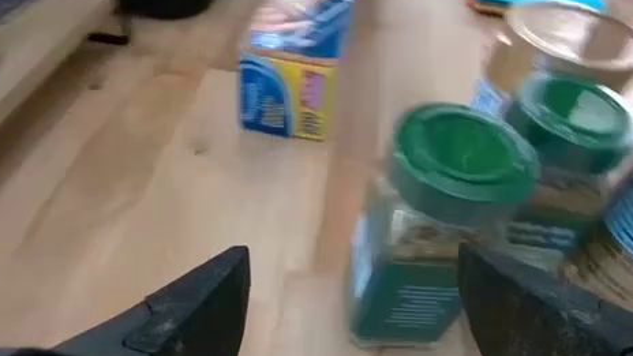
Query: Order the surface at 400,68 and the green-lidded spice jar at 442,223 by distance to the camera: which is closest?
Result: The green-lidded spice jar at 442,223 sits closer.
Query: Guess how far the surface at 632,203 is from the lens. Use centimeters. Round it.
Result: It's about 17 cm away.
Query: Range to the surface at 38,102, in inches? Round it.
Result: 11 in or so.
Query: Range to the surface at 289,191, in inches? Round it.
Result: It's about 10 in away.
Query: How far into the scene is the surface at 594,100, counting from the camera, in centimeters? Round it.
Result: Close to 17 cm.
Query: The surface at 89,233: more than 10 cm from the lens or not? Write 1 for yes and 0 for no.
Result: 1
